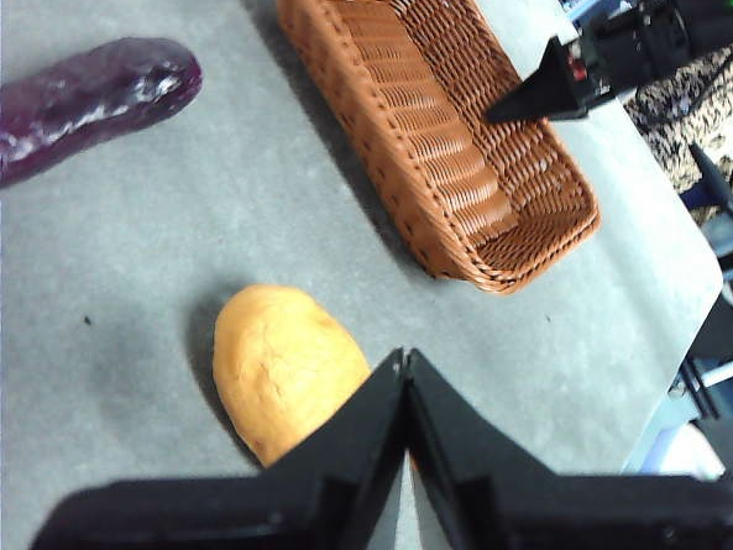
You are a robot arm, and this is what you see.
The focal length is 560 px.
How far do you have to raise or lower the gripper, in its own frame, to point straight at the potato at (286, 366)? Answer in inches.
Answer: down 2.0 in
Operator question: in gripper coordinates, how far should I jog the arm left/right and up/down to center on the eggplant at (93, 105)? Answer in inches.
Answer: left 5.4 in; up 1.8 in
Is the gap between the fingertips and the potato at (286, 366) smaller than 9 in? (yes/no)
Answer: yes
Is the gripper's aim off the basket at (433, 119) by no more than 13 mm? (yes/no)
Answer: no
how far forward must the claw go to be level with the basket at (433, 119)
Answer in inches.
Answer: 14.2 in
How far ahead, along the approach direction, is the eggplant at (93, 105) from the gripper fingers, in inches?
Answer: 5.6 in
